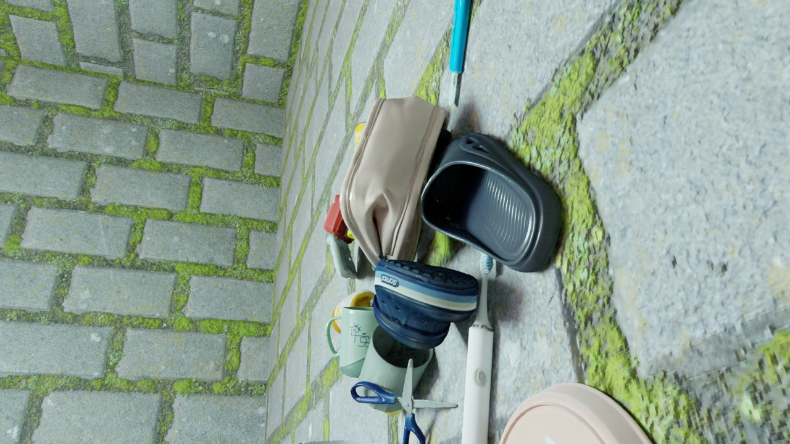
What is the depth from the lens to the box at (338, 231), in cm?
111.2
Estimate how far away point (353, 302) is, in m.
1.02
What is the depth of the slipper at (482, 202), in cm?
60.6
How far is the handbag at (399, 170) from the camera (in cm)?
74.8
